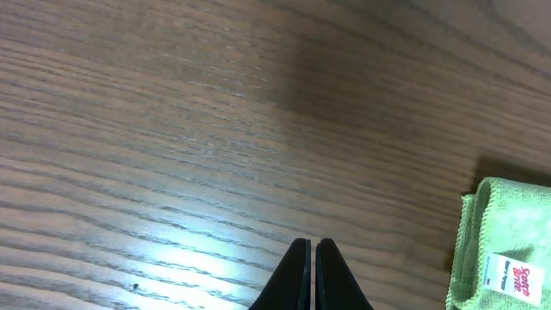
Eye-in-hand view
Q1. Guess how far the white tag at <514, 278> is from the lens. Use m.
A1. 0.197 m

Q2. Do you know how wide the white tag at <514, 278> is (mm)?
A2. 21 mm

